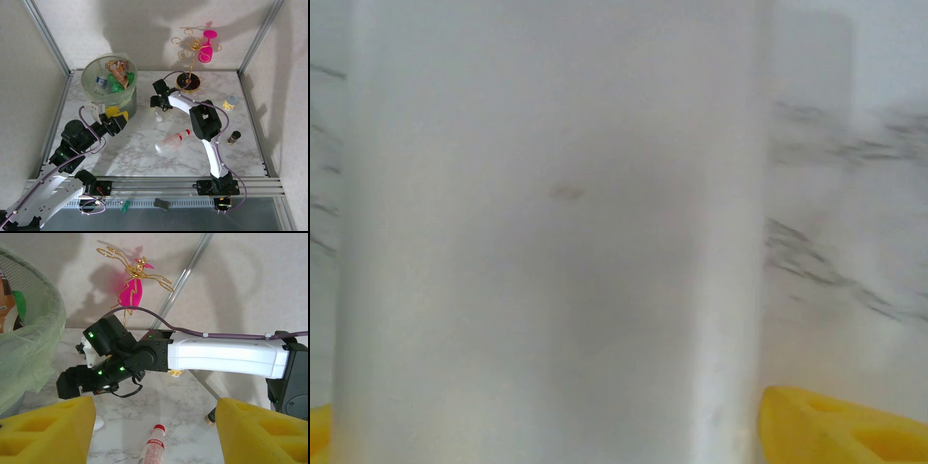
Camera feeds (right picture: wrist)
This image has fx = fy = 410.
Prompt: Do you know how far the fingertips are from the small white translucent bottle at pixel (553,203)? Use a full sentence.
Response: The gap from the gripper tips to the small white translucent bottle at pixel (553,203) is around 4.7cm.

